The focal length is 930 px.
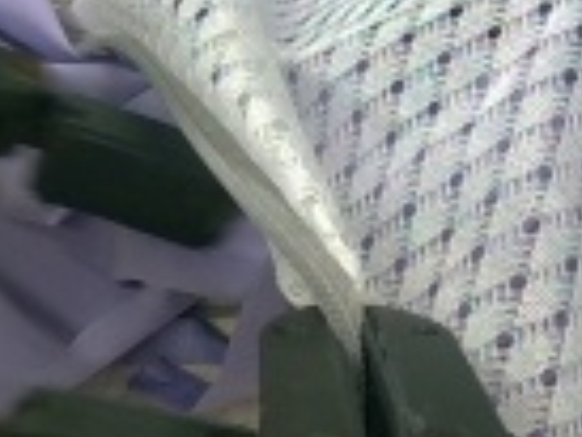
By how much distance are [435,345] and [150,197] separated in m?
0.096

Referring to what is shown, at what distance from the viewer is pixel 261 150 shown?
118 millimetres

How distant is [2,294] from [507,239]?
0.142m

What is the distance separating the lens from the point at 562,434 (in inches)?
4.98

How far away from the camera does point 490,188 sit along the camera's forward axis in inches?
5.00

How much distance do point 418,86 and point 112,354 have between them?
4.39 inches

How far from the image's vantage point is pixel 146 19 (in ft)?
0.471

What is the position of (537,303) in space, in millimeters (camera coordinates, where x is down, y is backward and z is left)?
(12, -125, -33)

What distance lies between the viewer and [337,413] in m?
0.081

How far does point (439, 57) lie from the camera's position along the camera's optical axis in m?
0.136

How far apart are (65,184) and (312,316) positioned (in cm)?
8.4

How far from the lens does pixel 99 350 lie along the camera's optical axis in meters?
0.214

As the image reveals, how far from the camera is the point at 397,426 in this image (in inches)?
3.13

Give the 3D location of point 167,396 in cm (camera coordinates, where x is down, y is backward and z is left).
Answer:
(4.1, -20.8, 2.8)

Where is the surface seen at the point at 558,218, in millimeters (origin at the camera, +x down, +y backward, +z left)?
(0, -128, -37)

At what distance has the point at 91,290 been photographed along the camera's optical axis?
0.216 m
